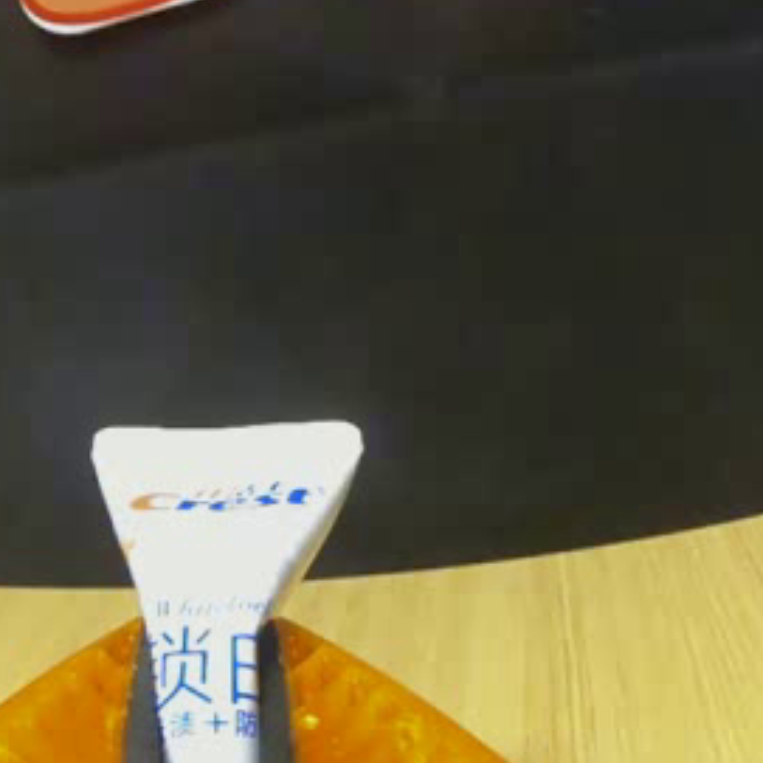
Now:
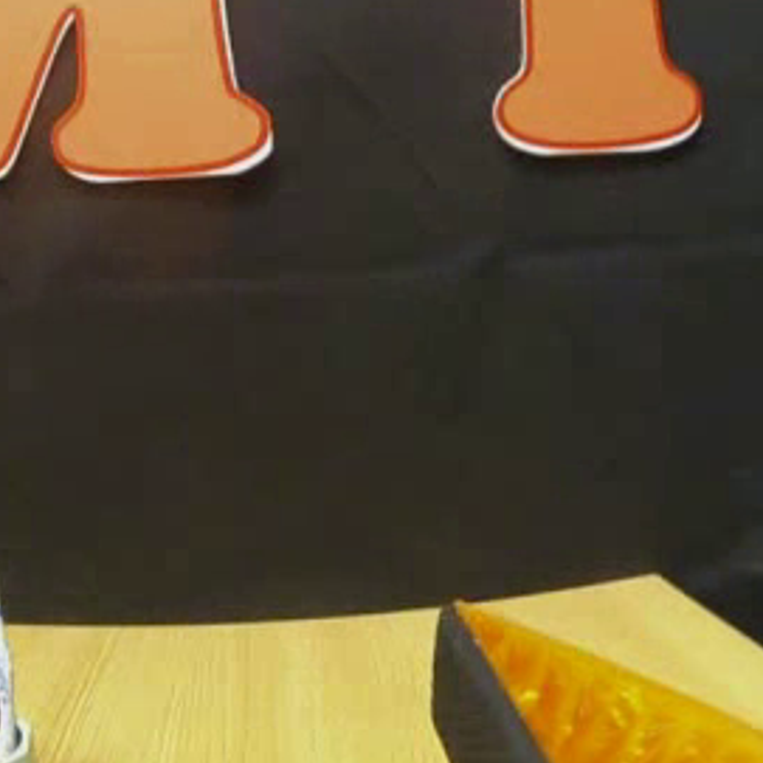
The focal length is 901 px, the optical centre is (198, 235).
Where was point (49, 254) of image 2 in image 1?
[447, 44]
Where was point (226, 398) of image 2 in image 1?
[755, 226]
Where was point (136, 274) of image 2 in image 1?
[607, 57]
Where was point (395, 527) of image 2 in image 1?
out of view
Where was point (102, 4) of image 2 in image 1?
out of view
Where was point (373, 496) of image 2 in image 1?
out of view
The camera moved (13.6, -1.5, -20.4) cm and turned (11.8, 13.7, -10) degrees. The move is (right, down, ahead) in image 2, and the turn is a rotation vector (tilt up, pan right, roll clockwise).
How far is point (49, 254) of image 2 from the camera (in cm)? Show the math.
Match in image 1: (447, 44)
Lens distortion: too large to triangulate
Estimated depth ~ 61.6 cm
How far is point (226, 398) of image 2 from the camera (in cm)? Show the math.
Match in image 1: (755, 226)
Lens distortion: too large to triangulate
Estimated depth ~ 60.2 cm
